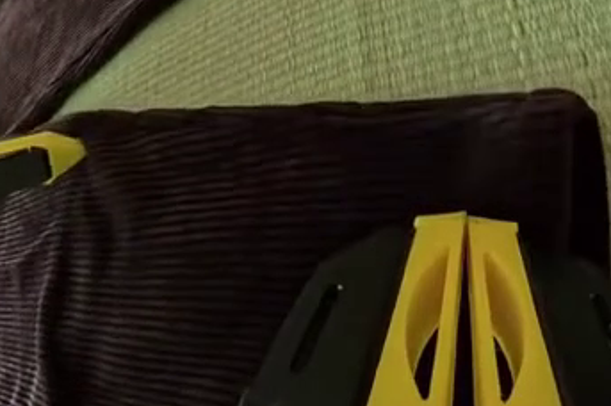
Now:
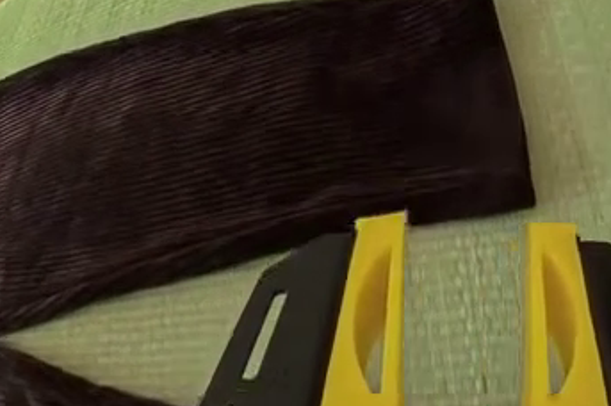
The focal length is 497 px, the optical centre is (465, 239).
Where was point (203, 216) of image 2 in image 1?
out of view
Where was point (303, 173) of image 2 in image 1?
out of view
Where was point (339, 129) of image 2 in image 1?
out of view
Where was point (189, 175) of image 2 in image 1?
out of view
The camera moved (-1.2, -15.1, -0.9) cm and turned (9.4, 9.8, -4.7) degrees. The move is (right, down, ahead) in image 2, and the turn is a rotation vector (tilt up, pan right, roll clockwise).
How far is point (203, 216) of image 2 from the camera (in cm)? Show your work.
Same point in image 1: out of view, so can't triangulate
Depth by eye ≈ 25.9 cm
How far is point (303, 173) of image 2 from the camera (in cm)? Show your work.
Same point in image 1: out of view, so can't triangulate
Depth by eye ≈ 25.7 cm
